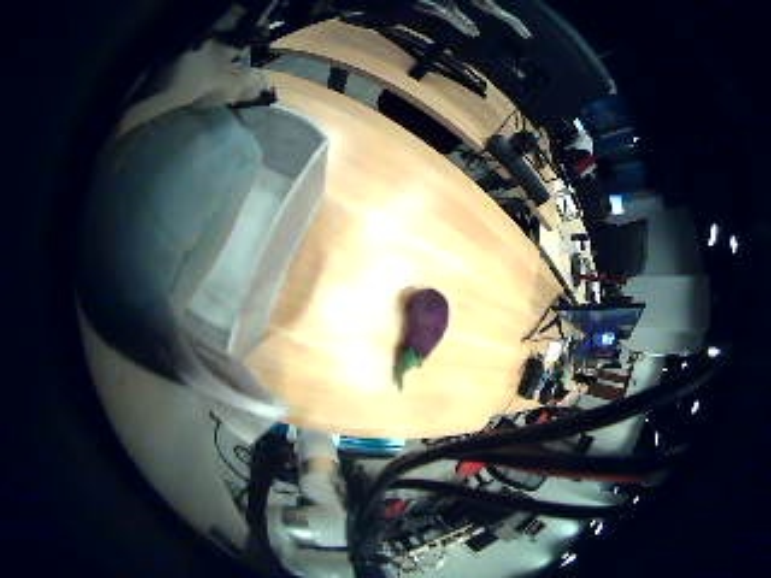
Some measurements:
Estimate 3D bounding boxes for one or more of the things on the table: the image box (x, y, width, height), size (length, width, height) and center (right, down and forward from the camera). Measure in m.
purple eggplant: [395, 289, 53, 99], [0.209, 0.074, 0.073], [0.063, 0.105, 0.364] m

